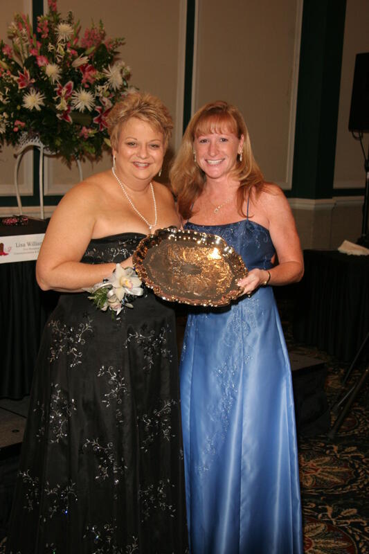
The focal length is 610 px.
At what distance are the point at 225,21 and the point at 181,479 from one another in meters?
5.07

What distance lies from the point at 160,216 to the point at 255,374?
0.68m

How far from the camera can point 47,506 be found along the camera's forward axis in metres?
2.06

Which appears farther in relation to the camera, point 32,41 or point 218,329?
point 32,41

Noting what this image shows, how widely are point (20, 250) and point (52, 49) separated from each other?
1081 mm

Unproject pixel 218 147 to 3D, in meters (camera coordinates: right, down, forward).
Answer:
(0.13, -0.49, 2.31)

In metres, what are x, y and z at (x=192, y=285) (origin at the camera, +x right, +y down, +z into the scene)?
(0.03, 0.03, 2.08)

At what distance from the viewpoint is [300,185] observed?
7.20m

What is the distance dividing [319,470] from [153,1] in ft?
13.7

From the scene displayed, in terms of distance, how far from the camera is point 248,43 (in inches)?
251

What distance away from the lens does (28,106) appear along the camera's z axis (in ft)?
10.3

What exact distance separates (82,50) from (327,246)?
480cm

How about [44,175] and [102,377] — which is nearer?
[102,377]

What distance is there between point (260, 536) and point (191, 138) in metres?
1.55

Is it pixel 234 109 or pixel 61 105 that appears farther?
pixel 61 105

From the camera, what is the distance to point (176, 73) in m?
5.75

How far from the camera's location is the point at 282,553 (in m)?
2.36

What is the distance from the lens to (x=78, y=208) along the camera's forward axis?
1.99m

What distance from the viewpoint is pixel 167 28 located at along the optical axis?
18.3ft

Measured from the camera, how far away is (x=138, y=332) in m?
2.07

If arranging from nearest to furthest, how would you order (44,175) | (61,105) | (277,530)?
(277,530), (61,105), (44,175)

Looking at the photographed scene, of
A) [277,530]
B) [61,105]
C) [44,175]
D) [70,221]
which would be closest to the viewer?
[70,221]

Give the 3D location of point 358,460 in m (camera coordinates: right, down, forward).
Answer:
(0.98, 1.04, 3.47)
